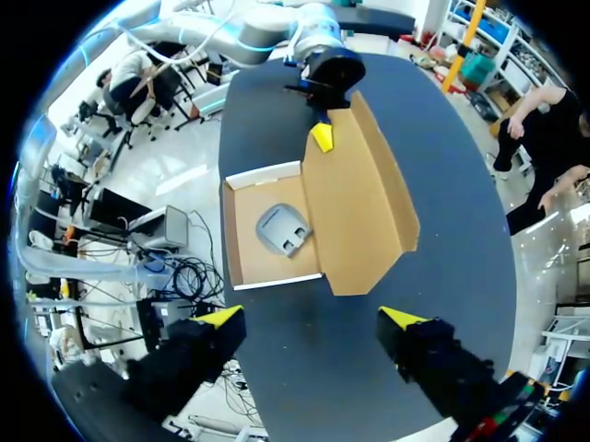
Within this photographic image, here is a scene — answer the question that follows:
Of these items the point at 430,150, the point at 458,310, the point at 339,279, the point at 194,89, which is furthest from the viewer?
the point at 194,89

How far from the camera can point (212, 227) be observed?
3.486ft

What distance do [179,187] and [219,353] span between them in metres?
1.604

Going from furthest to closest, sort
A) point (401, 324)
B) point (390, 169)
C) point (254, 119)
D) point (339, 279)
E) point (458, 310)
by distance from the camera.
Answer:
1. point (254, 119)
2. point (458, 310)
3. point (339, 279)
4. point (390, 169)
5. point (401, 324)

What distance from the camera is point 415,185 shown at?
34.0 centimetres

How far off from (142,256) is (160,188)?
74.3 centimetres

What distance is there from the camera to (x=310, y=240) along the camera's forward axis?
1.086 ft

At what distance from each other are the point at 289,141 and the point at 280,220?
0.611 feet

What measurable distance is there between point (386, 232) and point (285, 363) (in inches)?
11.34

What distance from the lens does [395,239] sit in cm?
16.9

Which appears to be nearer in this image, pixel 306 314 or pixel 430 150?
pixel 306 314

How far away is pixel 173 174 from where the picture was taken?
1.304m

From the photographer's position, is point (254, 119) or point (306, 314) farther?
point (254, 119)

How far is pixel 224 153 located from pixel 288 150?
153 mm

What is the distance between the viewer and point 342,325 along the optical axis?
302mm

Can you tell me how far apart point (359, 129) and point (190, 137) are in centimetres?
183.9

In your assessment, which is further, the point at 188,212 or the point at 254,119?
the point at 188,212

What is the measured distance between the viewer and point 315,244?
0.328 metres

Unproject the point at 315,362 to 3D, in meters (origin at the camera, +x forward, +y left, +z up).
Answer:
(0.291, -0.014, -0.226)

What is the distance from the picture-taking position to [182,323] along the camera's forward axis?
0.234ft

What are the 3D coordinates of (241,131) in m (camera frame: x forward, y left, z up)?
(0.398, 0.162, 0.253)

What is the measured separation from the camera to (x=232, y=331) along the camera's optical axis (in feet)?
0.308

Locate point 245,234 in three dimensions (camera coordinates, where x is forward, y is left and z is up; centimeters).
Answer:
(34.4, 11.5, 0.3)
